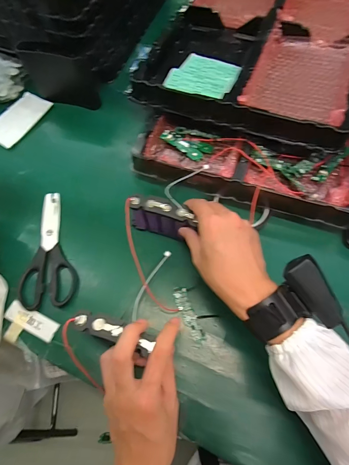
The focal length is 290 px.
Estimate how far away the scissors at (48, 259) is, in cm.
44.4
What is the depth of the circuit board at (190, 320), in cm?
39.2
